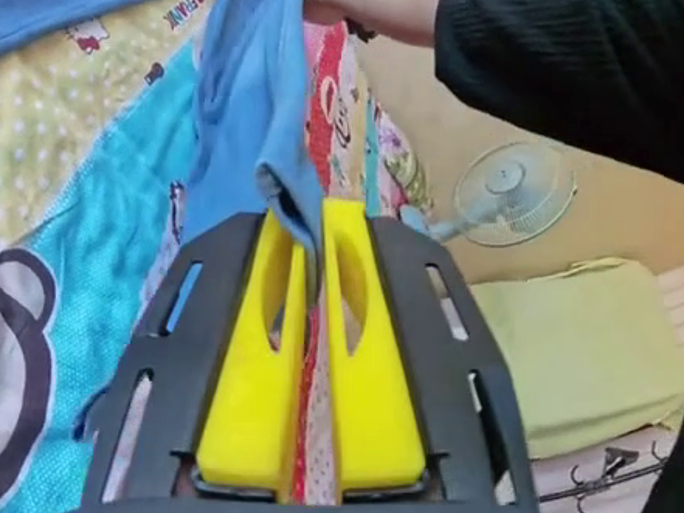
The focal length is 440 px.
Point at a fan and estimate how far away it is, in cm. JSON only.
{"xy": [515, 192], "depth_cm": 142.8}
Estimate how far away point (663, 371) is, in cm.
174.7
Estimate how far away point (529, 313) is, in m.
2.143
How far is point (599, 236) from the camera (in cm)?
210.6
